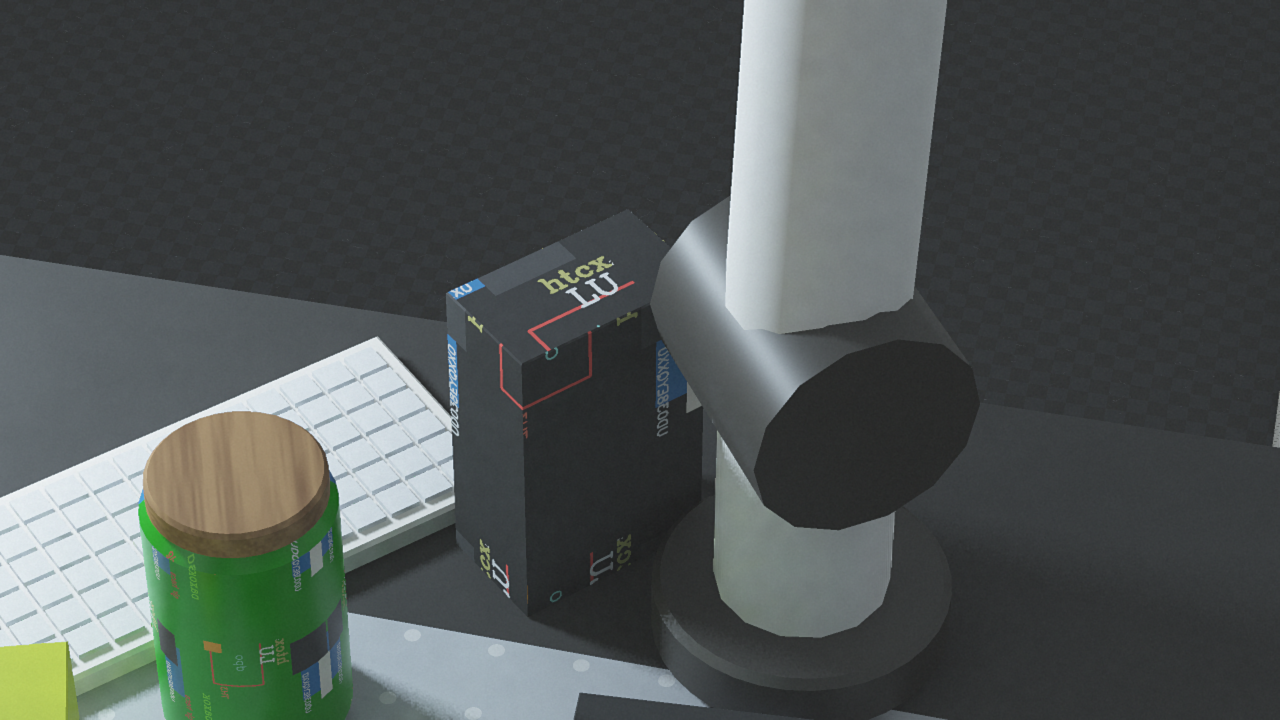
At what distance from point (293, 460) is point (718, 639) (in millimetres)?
223

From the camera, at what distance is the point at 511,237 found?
3371mm

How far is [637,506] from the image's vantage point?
1.754 metres

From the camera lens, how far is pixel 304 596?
1.614m

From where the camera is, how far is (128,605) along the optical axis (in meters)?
1.734

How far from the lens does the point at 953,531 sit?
179.7cm

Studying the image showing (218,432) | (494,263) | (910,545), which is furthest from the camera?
(494,263)

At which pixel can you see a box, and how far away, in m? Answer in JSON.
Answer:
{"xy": [568, 415], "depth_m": 1.682}

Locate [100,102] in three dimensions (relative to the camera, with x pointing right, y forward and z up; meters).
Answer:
(-0.522, 3.518, 0.249)

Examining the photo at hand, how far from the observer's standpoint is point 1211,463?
183.3cm

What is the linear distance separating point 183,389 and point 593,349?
0.297 m

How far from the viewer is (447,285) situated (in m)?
3.321

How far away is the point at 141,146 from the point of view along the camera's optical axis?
136.54 inches

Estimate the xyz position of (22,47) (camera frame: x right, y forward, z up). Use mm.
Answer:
(-608, 3582, 308)

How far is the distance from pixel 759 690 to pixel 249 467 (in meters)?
0.261

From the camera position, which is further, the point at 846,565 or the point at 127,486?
the point at 127,486

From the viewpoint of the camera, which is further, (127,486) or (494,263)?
(494,263)

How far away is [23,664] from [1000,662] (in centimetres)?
48.7
